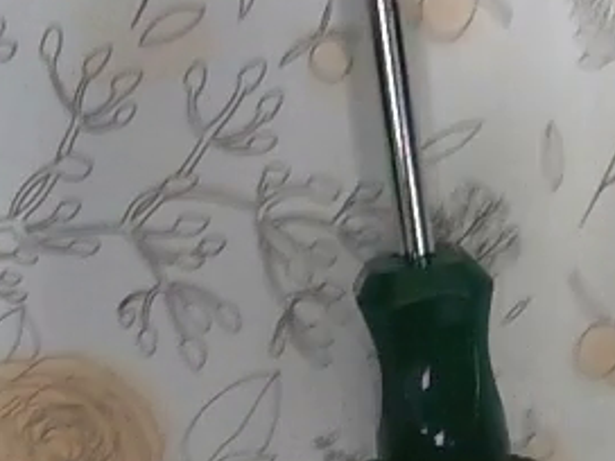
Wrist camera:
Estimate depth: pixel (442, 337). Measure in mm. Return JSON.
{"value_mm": 133}

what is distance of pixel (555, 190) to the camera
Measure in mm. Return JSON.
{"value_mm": 149}

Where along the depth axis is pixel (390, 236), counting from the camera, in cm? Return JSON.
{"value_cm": 15.4}

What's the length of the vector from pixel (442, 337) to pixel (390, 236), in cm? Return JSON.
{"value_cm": 2.7}

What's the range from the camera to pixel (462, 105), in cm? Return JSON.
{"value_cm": 14.7}

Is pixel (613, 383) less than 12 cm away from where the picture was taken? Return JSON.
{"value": false}

